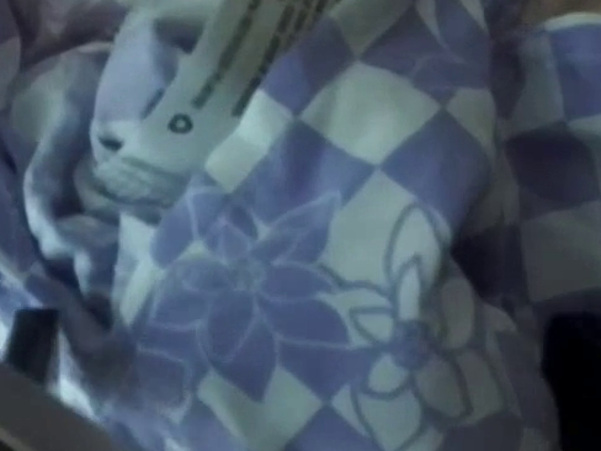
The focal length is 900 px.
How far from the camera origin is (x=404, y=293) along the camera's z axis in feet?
0.412

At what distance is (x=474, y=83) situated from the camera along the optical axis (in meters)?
0.142

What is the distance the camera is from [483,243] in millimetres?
151

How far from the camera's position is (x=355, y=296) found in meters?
0.127

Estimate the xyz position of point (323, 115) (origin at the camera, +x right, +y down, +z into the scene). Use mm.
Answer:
(3, -16, 133)

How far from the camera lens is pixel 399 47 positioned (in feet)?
0.464

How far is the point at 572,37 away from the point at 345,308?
65 mm

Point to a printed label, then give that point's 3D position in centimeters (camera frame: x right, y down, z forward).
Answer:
(266,1), at (-0.5, -3.2, 13.1)

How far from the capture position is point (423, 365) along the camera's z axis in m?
0.127

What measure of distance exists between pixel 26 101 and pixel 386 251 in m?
0.067

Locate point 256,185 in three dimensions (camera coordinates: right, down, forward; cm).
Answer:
(-0.7, -0.6, 13.3)

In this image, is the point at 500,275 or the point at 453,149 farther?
the point at 500,275

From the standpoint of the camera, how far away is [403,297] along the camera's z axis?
12.5 cm

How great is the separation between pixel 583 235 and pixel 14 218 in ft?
0.313

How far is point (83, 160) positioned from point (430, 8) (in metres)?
0.060

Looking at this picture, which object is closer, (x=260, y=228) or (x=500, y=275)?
(x=260, y=228)

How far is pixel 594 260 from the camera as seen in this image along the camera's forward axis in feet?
0.533
